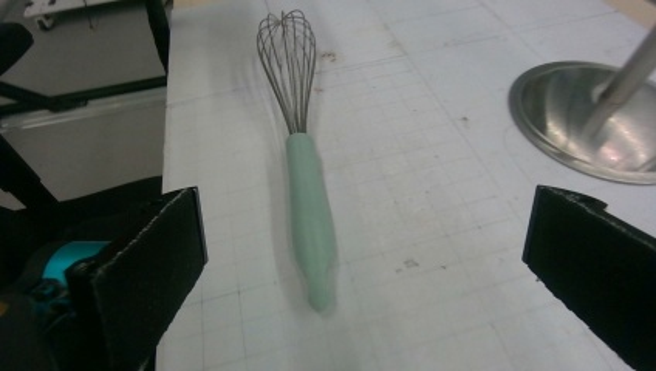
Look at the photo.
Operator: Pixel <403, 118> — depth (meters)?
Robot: about 0.296m
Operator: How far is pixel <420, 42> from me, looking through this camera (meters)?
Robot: about 0.363m
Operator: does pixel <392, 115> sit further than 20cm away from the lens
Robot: yes
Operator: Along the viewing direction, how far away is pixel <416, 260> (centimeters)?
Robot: about 21.9cm
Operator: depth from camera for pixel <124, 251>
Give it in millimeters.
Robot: about 60mm
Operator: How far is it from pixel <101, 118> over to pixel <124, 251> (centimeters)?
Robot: about 157.4cm
